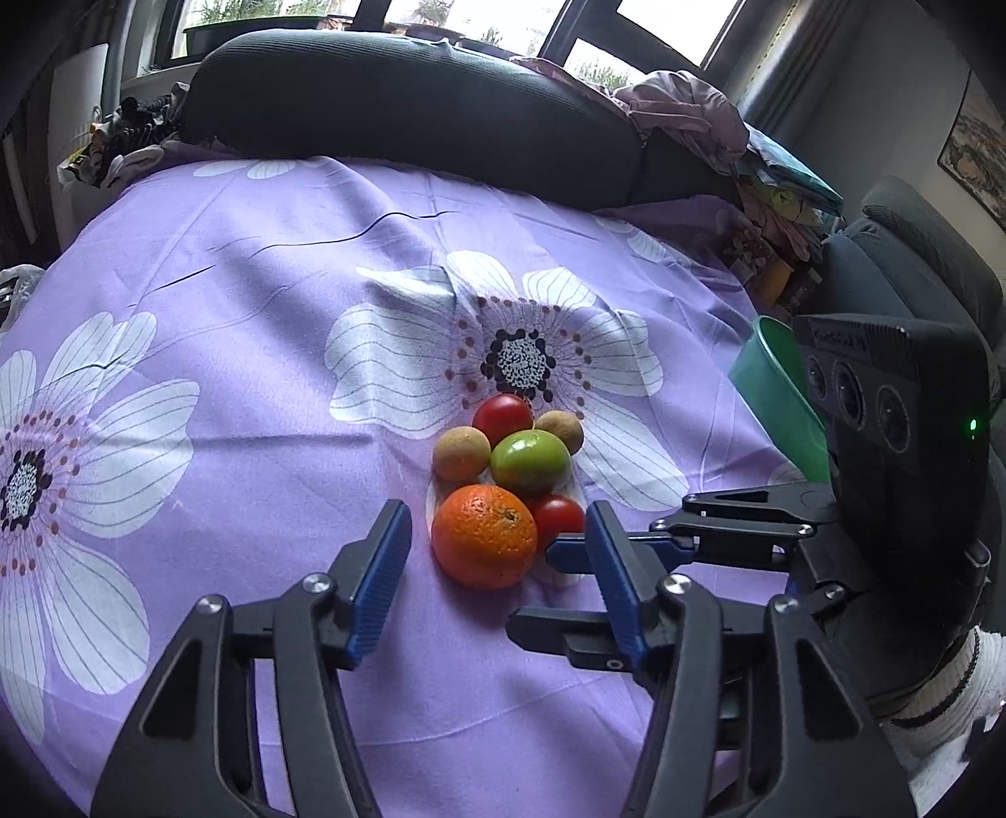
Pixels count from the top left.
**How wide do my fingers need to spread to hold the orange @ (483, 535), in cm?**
4.0 cm.

